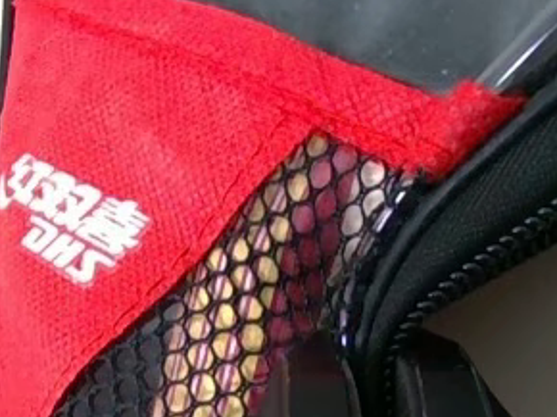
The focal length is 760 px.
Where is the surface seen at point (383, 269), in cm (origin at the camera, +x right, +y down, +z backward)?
(1.2, 0.7, -8.3)

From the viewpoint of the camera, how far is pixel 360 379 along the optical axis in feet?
0.271

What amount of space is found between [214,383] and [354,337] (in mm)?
27

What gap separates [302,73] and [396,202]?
26 millimetres

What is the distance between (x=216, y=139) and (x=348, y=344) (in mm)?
39

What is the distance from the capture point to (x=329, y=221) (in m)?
0.093

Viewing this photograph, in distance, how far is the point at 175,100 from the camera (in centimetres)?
11.6

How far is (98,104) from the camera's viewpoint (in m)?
0.127

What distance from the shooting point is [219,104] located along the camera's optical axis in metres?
0.110

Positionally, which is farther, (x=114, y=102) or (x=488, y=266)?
(x=114, y=102)

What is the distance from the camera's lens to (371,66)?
103mm

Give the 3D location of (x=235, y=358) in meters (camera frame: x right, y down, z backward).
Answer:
(-0.006, 0.020, -0.101)

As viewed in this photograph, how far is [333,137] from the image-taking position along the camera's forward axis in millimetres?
96

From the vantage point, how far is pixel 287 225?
0.098 m

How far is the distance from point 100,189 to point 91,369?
28 mm

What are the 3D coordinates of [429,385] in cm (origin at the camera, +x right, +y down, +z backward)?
(1.5, 1.7, -7.2)

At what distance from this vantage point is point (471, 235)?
0.256 feet

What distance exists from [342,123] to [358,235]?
15mm

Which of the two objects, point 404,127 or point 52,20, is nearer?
point 404,127
